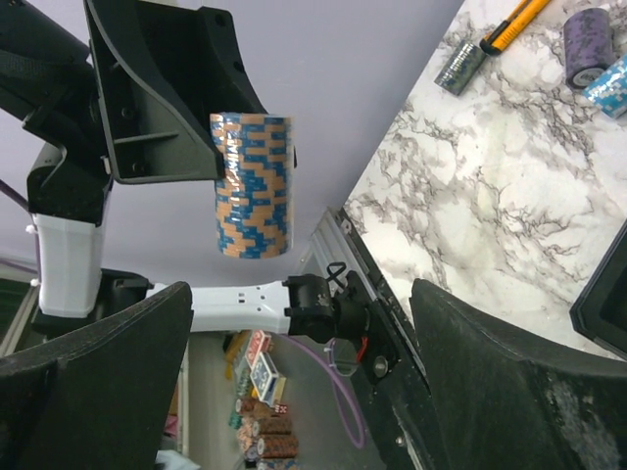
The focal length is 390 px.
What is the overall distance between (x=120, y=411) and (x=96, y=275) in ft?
1.293

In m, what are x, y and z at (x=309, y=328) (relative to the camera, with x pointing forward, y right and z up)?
(0.550, -0.011, -0.130)

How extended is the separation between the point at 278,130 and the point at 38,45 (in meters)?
0.194

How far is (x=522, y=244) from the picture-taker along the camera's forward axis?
422mm

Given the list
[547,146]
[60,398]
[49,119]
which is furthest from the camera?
[547,146]

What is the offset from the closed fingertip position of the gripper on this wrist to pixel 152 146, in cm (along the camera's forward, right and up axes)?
(5.6, -8.2, 6.9)

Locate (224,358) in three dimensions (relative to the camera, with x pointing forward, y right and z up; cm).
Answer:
(263.0, -62.9, -83.2)

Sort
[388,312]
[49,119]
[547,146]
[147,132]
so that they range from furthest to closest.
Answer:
[388,312] > [547,146] > [49,119] > [147,132]

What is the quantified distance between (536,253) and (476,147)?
177 mm

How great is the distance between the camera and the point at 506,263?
0.433 m

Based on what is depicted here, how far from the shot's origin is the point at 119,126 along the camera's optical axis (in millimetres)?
206

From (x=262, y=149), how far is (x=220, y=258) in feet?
2.295

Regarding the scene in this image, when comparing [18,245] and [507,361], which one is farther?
[18,245]

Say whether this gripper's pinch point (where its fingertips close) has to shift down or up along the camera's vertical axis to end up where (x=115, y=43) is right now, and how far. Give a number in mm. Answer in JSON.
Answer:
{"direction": "up", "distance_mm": 115}

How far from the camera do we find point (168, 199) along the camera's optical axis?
2.383ft

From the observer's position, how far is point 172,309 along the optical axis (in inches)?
4.94

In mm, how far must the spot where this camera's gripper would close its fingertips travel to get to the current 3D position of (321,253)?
669

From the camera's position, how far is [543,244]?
40.2 centimetres

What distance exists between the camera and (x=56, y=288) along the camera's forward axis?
0.418m

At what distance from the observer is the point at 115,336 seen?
0.297 feet

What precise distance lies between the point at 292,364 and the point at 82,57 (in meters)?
0.676

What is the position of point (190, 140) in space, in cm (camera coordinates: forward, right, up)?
(18.0, -5.9, 4.6)

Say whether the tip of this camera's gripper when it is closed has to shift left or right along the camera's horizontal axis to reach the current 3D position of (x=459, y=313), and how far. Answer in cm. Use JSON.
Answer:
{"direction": "right", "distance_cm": 4.4}

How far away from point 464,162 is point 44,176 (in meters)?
0.480

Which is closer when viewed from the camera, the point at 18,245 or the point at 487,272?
the point at 487,272

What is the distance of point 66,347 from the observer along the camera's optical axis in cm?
8.3
